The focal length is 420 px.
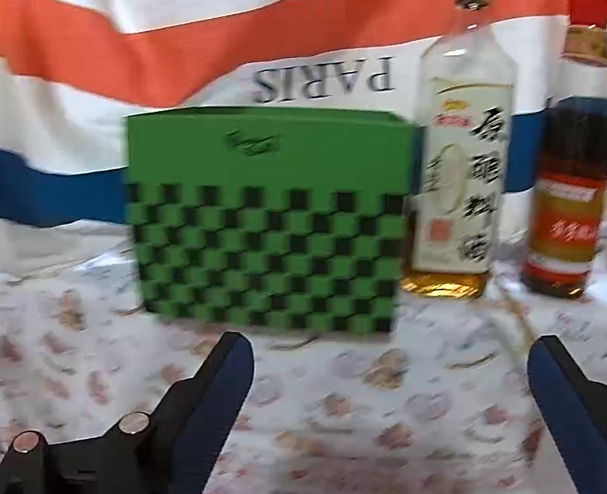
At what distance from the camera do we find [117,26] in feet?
0.90

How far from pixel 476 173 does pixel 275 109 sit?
0.569ft

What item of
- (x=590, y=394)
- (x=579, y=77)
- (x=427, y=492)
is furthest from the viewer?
(x=427, y=492)

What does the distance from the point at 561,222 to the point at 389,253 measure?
0.490 ft

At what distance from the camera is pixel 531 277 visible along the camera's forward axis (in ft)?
1.01

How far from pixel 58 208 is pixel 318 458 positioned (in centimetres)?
31.0

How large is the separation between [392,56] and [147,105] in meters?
0.21

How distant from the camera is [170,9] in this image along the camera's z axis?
0.27 m

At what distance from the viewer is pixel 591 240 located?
0.27m

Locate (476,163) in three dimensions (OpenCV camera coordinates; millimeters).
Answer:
(118, -58, 266)

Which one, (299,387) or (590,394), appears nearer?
(590,394)

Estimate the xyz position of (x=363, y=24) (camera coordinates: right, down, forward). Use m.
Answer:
(0.045, -0.194, 0.326)

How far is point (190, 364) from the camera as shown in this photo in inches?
12.35

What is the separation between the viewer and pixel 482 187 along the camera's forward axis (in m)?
0.27

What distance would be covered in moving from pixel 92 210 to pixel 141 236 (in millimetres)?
116

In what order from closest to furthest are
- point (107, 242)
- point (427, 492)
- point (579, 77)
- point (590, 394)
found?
point (590, 394)
point (579, 77)
point (427, 492)
point (107, 242)

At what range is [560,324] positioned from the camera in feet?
0.88

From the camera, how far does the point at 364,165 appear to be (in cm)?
22.5

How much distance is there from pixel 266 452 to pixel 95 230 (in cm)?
24.6

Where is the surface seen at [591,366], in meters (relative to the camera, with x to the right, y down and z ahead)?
(0.234, 0.106, 0.279)

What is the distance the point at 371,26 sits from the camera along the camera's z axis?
328 millimetres

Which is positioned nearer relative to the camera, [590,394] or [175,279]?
[590,394]

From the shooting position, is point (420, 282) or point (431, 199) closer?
point (431, 199)
